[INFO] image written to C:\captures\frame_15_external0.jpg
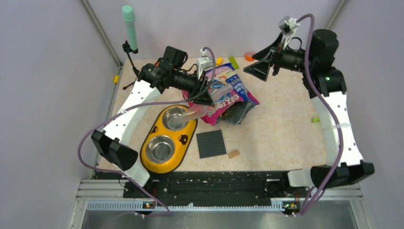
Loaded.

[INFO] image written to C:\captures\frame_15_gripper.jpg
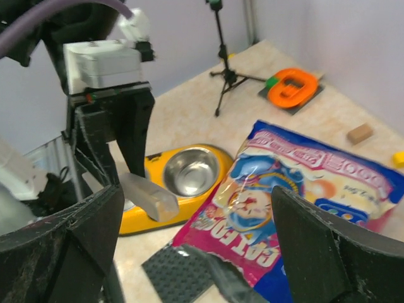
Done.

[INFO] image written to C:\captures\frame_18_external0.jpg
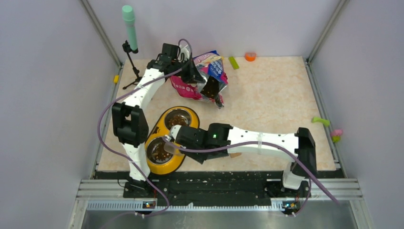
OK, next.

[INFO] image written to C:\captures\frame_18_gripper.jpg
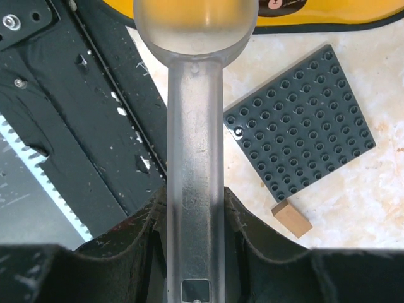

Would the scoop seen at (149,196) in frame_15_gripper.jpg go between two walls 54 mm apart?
Yes.
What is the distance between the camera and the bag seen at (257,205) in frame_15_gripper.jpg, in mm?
Looks like 414 mm.
